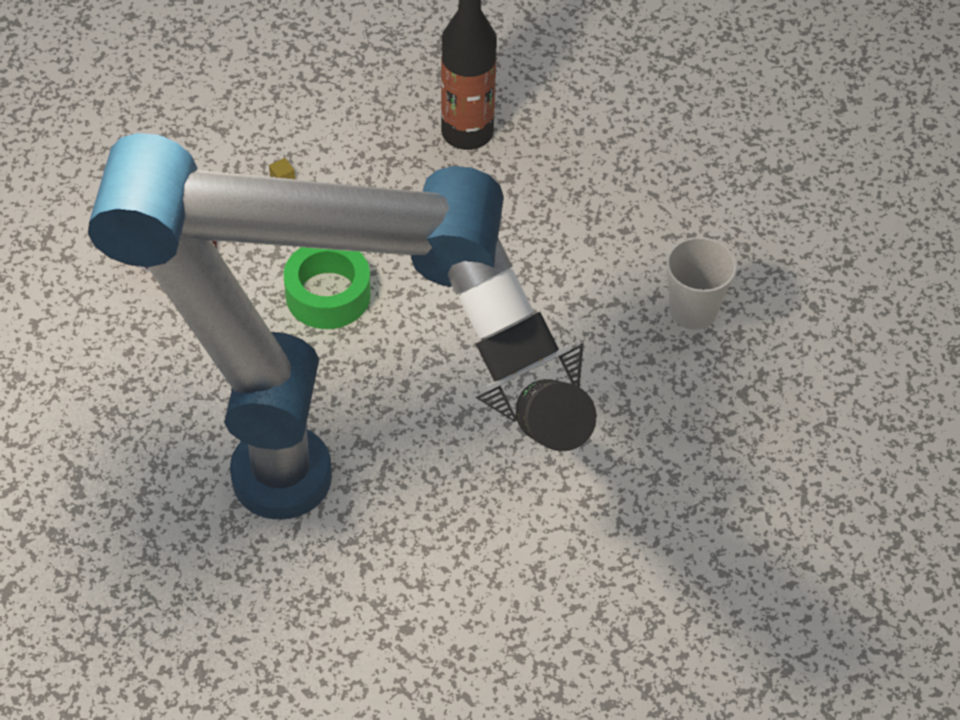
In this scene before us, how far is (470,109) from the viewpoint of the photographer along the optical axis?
2.888 metres

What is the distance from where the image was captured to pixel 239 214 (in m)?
2.229

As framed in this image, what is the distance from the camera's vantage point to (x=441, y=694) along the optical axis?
2456mm

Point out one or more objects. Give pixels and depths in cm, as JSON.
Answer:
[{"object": "cup", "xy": [698, 280], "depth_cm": 279.4}]

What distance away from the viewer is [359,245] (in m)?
2.329

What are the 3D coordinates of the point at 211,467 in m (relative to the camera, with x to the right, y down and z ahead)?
(-0.341, 0.137, 2.636)

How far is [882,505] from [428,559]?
0.579 m

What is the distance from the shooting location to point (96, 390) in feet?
8.866

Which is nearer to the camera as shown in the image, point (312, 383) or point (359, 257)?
point (312, 383)

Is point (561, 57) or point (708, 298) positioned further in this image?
point (561, 57)

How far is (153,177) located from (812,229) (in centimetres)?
107.5

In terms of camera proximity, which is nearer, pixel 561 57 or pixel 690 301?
pixel 690 301

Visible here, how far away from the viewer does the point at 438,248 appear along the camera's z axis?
2372mm

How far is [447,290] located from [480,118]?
10.56 inches

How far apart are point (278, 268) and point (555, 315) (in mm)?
384

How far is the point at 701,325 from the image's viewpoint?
2770mm

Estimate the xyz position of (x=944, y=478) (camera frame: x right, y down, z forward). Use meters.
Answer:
(0.593, 0.151, 2.646)

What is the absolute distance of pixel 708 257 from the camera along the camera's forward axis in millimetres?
2759
